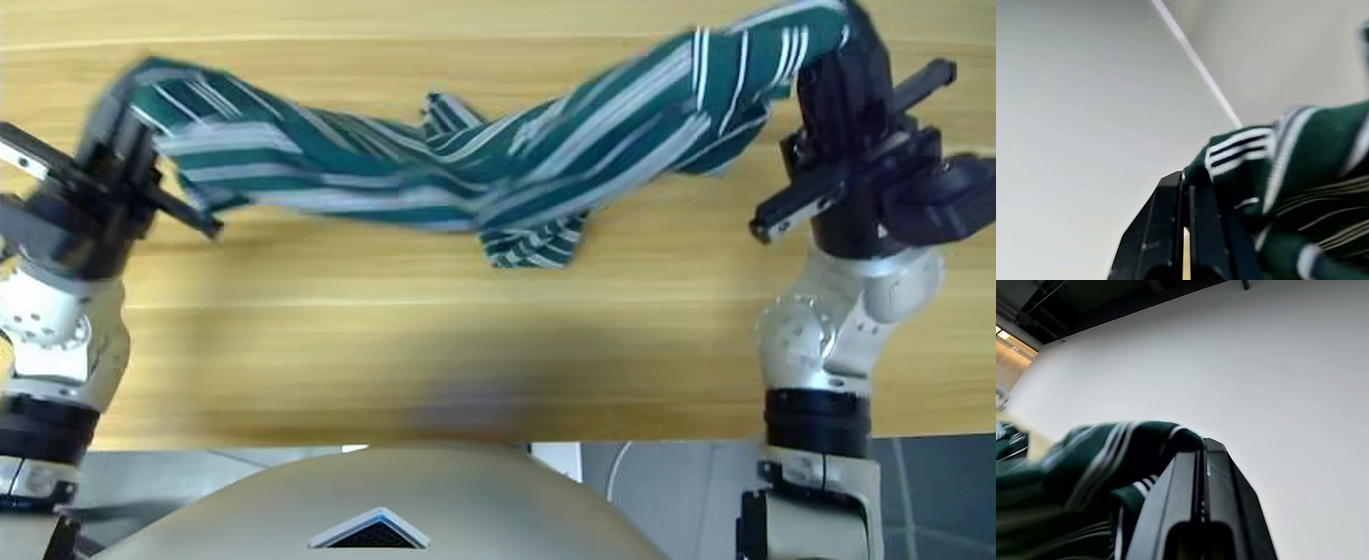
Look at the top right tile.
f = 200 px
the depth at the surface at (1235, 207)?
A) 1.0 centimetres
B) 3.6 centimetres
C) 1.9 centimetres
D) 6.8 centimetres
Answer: D
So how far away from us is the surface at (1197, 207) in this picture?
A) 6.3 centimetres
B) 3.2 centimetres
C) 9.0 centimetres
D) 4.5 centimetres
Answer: A
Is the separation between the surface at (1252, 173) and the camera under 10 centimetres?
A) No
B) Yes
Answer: B
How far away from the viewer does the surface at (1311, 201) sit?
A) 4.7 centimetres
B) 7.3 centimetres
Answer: B
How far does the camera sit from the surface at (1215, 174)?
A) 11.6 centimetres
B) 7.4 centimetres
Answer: B
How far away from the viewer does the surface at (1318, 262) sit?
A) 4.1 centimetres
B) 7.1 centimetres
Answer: B
